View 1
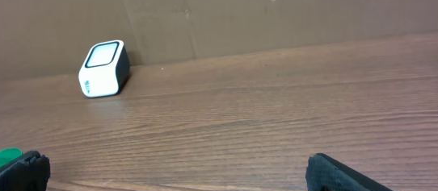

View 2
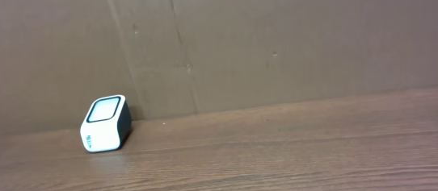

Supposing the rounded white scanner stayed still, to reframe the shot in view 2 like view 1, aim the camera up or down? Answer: down
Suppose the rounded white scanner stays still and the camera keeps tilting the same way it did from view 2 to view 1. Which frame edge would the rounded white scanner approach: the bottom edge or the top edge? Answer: the top edge
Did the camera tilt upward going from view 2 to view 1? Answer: no
